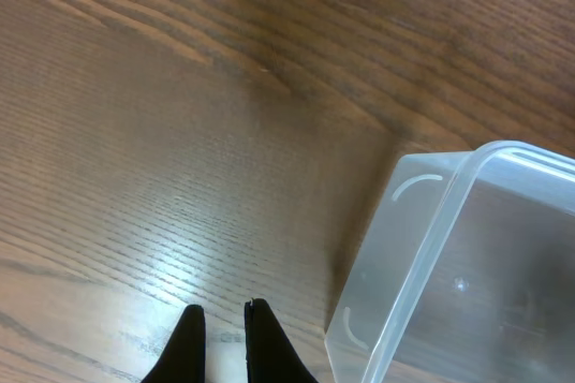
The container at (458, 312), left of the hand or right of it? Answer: Right
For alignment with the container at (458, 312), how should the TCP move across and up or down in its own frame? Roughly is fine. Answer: Right 0.17 meters, down 0.13 meters
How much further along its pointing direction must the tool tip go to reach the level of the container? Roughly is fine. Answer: 0.13 meters
